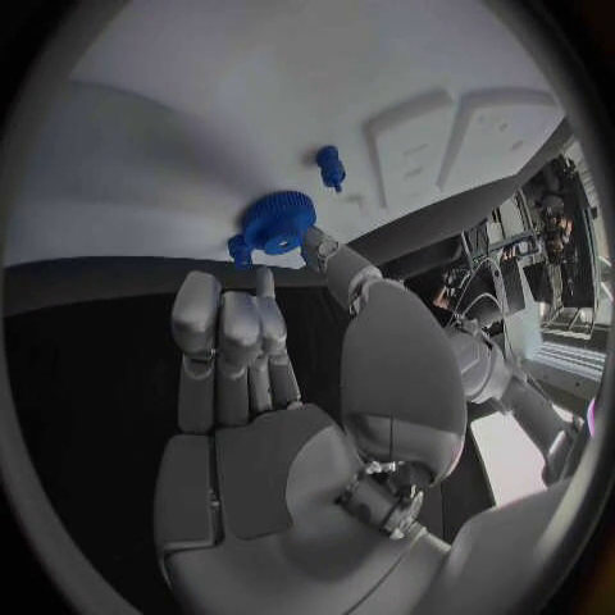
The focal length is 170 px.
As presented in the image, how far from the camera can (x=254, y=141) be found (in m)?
0.066

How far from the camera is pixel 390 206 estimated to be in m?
0.164

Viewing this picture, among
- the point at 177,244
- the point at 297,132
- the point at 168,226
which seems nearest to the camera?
the point at 297,132

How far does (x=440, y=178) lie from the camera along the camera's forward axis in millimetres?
116

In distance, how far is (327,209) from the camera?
14.8 centimetres

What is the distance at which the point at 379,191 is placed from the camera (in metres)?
0.136

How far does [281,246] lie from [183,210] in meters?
0.077

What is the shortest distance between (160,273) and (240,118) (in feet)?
0.587

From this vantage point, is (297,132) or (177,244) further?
(177,244)

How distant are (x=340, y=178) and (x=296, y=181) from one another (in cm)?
3.1

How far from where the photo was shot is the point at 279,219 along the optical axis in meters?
0.116

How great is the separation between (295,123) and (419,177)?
0.376 feet

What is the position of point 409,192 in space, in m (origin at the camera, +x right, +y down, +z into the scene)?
(0.104, -0.089, 0.136)

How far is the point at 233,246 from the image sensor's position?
0.137 metres

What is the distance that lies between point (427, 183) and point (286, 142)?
13.8cm

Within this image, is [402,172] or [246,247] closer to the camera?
[402,172]

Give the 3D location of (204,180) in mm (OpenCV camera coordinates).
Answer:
(-53, -54, 75)

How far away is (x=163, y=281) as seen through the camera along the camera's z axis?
0.178 metres

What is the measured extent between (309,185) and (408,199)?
11.7 cm

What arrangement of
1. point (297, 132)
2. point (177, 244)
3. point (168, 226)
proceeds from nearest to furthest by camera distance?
point (297, 132)
point (168, 226)
point (177, 244)

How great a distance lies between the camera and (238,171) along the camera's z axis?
7.9 centimetres

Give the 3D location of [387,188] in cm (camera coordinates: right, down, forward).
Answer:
(7.2, -8.0, 12.4)

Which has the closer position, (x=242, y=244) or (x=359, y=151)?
(x=359, y=151)
